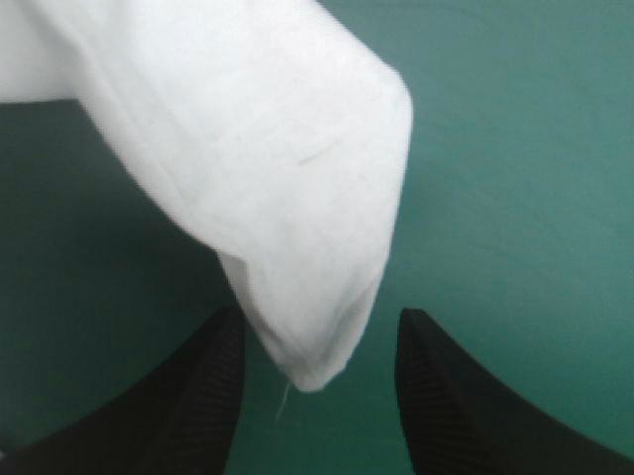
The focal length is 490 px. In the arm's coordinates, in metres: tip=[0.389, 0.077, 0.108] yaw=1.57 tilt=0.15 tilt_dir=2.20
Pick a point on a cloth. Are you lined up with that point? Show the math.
Cloth: pixel (252, 116)
Spot straight below the gripper: (315, 319)
Offset right in the picture ~ -0.017 m
Offset up in the picture ~ 0.054 m
Picture right, in the arm's axes = (cos(yaw), sin(yaw)) = (cos(1.57), sin(1.57)) = (0.001, 1.000)
Picture up, in the arm's axes = (-sin(yaw), cos(yaw)) = (-1.000, 0.001)
Move = offset right * picture right + offset up * picture up = -0.017 * (0.001, 1.000) + 0.054 * (-1.000, 0.001) = (-0.054, -0.017) m
Target = tip + move = (0.389, 0.077) + (-0.054, -0.017) = (0.335, 0.060) m
Distance to move = sqrt((-0.054)**2 + (-0.017)**2) = 0.057 m
Lined up (within 0.02 m)? 0.057 >= 0.02, so no
